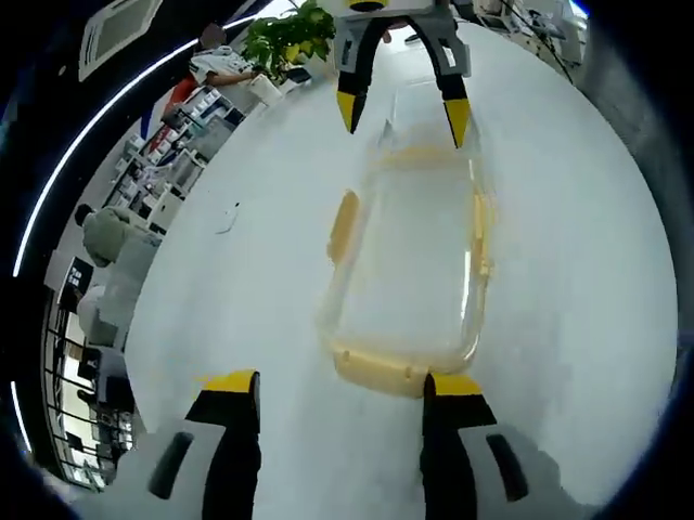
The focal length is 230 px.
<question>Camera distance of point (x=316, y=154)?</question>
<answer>0.302 meters</answer>
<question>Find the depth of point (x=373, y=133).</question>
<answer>0.256 meters</answer>
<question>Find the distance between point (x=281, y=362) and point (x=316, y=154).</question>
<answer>0.275 meters</answer>
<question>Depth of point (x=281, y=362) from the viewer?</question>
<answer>0.179 meters</answer>
